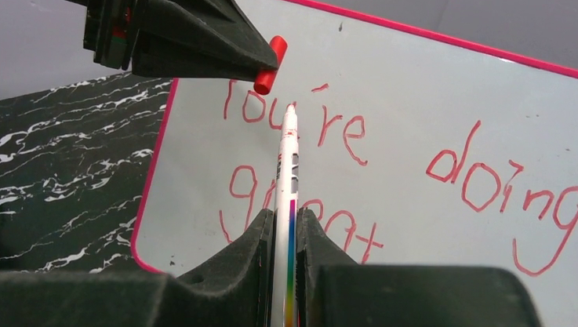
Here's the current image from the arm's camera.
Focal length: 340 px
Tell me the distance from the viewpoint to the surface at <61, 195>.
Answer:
about 45.6 centimetres
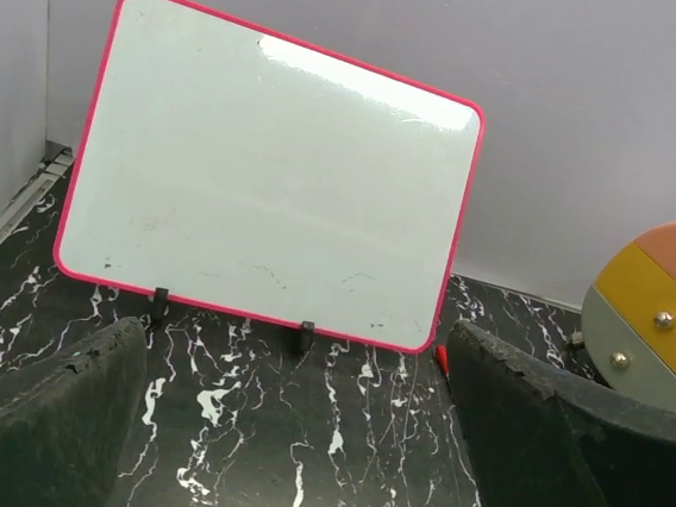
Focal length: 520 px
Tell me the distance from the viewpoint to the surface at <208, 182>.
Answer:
about 52.2 centimetres
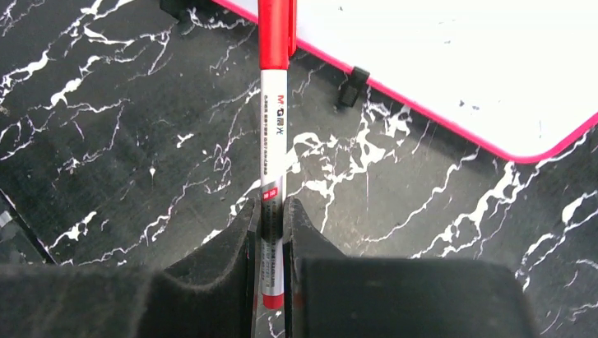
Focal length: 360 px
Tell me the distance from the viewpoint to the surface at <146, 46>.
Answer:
about 29.0 centimetres
